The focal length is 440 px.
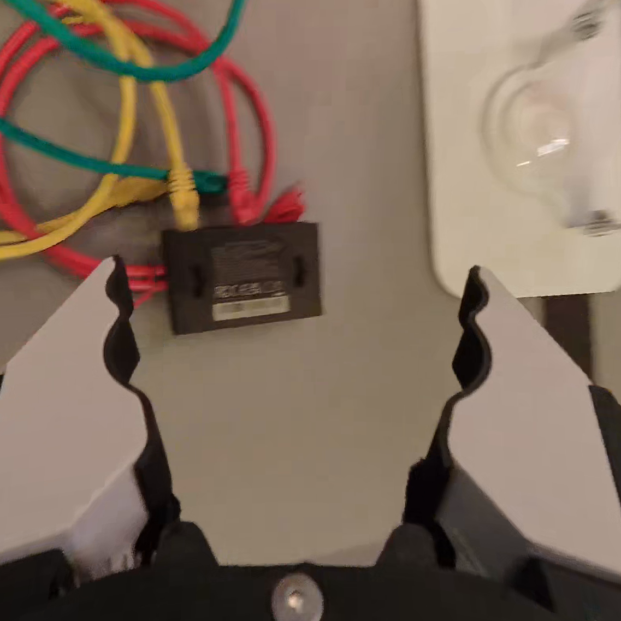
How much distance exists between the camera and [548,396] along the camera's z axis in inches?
3.31

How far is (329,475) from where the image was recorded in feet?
0.92

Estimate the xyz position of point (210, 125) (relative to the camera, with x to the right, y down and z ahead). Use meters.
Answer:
(-0.058, -0.108, 0.252)

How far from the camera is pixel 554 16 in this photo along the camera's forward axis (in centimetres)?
31.2

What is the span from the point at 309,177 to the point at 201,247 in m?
0.09

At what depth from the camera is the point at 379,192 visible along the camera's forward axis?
0.28 meters

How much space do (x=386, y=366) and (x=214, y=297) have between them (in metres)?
0.12

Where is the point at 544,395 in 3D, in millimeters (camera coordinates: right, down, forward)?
(44, 16, 84)

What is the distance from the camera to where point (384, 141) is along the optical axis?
0.928ft

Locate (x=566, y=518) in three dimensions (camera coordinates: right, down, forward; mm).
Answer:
(36, 29, 65)

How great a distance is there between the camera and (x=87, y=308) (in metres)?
0.10

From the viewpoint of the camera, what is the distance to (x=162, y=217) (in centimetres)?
24.6

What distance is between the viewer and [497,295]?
113 millimetres

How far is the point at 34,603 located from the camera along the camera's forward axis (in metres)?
0.05
